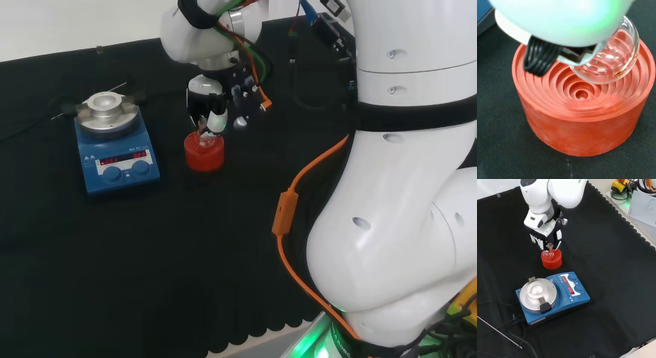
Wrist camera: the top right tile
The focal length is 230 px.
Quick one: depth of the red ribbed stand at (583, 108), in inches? 5.9 inches
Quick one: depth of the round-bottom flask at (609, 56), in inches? 5.6 inches
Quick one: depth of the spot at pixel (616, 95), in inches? 6.1 inches
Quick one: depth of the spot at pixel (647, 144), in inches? 6.5 inches
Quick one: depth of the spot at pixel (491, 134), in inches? 6.9 inches
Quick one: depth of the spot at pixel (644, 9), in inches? 10.6 inches
